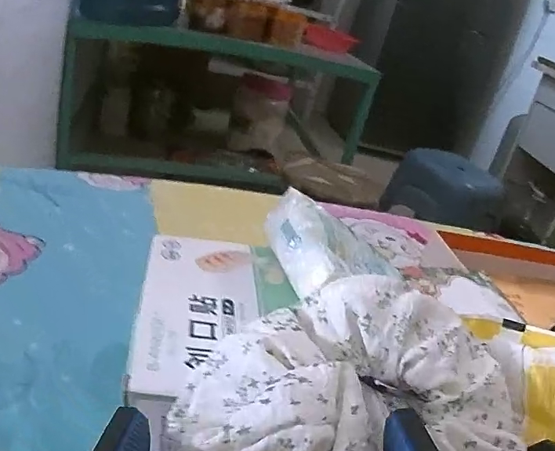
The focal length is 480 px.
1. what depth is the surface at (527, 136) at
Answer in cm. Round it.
Around 148 cm.
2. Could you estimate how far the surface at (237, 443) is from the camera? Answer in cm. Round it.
Around 10 cm.
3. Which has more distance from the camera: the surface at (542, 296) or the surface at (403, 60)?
The surface at (403, 60).
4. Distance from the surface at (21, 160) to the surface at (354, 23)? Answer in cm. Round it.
Around 209 cm.
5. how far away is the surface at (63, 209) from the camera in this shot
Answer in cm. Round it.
Around 33 cm.
